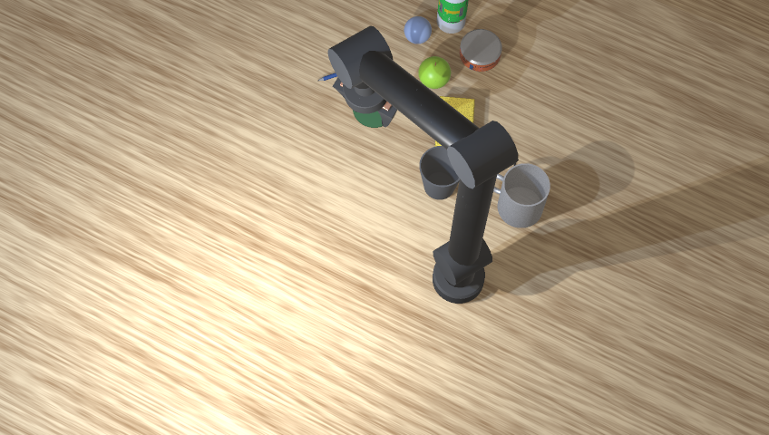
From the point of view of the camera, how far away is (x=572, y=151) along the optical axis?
267.8cm

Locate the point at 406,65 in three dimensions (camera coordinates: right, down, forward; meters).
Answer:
(0.046, -0.311, 2.748)

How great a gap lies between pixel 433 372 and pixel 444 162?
0.415 metres

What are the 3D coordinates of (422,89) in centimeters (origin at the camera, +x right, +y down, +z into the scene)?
(6.0, -20.3, 212.6)

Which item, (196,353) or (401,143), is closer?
(196,353)

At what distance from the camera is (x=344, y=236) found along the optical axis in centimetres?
259.5

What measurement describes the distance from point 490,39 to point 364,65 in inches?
24.32

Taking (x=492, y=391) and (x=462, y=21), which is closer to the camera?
(x=492, y=391)

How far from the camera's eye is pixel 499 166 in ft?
6.689

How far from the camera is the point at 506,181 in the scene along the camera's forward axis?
8.468 ft

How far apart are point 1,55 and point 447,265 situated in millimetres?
1039

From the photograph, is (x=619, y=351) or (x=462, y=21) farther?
(x=462, y=21)

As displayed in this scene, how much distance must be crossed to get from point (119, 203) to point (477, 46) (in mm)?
784

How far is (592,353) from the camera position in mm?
2512

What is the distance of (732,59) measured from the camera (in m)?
2.769

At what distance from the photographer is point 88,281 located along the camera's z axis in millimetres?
2549

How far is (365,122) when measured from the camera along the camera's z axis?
2.690 meters

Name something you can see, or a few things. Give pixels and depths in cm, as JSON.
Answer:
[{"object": "can", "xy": [481, 50], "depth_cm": 272.5}, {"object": "ball", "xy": [417, 30], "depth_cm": 272.1}]
